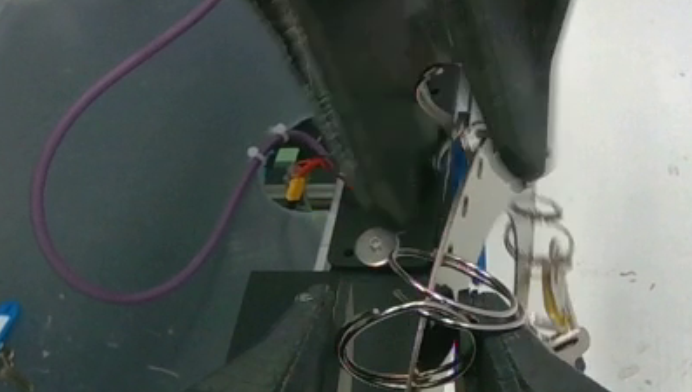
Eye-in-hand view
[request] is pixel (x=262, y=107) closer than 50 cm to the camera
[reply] no
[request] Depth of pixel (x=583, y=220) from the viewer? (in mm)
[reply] about 467 mm
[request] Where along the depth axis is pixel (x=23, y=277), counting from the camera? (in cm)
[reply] about 57.5 cm
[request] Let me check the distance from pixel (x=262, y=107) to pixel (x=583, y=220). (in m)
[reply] about 0.274 m
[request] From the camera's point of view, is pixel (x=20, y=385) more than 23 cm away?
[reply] yes
